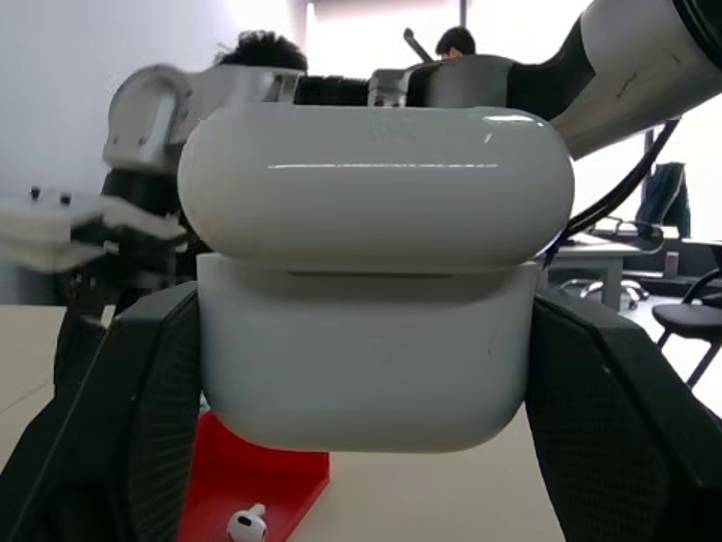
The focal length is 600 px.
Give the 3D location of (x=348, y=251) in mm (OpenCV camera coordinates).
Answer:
(-2, -3, 78)

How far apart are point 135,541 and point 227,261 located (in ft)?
0.12

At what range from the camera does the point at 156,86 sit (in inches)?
11.70

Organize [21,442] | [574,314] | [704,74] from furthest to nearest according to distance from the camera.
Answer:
[704,74], [574,314], [21,442]

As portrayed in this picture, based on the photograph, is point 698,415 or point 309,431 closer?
point 698,415

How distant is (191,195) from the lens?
0.251ft

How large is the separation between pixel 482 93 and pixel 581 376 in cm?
26.7

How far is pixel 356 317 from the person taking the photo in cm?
8.5

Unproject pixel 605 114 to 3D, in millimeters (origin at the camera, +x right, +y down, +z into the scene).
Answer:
(124, -79, 307)

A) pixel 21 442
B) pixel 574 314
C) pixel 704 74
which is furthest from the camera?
pixel 704 74

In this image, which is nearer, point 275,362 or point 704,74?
point 275,362

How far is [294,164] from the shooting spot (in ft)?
0.24

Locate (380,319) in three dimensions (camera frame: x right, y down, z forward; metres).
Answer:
(0.003, 0.007, 0.085)

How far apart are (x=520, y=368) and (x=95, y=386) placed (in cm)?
5.8

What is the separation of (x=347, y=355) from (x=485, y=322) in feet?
0.07

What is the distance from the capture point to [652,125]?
0.31 meters

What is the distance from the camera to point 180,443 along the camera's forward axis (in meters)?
0.08

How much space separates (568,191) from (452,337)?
25mm

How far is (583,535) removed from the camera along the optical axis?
0.247ft

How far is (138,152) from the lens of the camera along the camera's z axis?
280 millimetres

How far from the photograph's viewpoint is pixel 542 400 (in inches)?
3.48

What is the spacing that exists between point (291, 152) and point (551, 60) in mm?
284
